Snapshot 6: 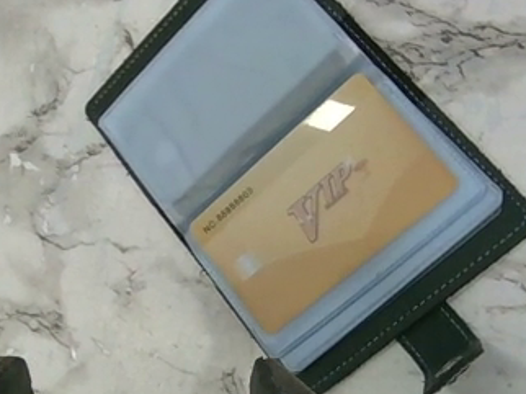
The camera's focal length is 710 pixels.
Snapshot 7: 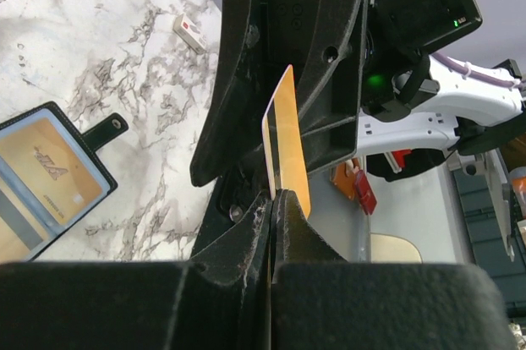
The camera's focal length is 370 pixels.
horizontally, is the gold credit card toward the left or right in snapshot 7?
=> left
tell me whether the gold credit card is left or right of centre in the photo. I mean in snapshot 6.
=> right
